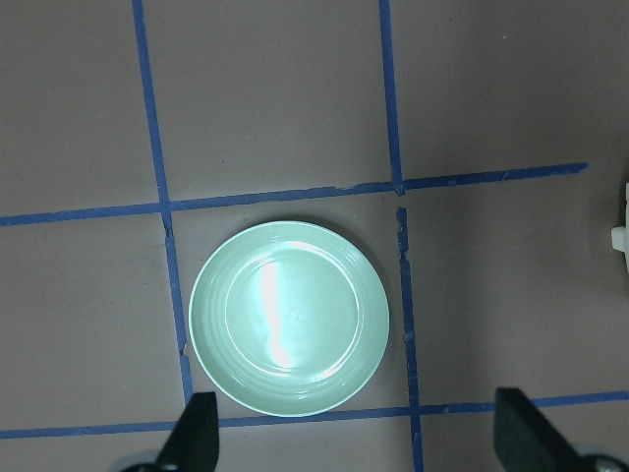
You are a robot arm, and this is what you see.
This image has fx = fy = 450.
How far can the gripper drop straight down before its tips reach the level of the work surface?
The drop is 31.4cm.
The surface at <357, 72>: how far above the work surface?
It's 0.0cm up.
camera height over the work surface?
The camera is at 46.6cm.
